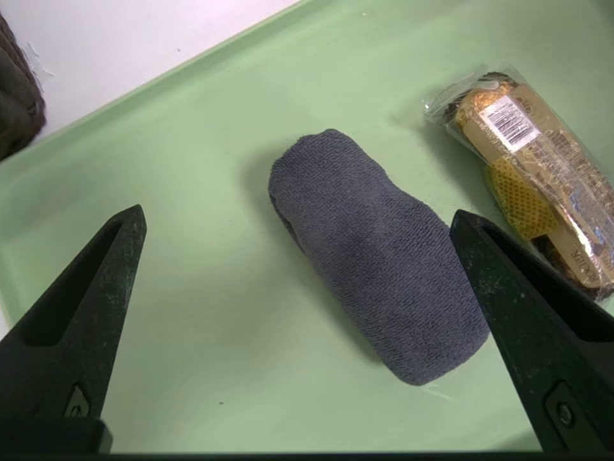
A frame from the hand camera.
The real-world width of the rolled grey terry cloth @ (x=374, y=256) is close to 2 inches.
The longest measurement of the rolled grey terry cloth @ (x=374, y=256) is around 5 inches.
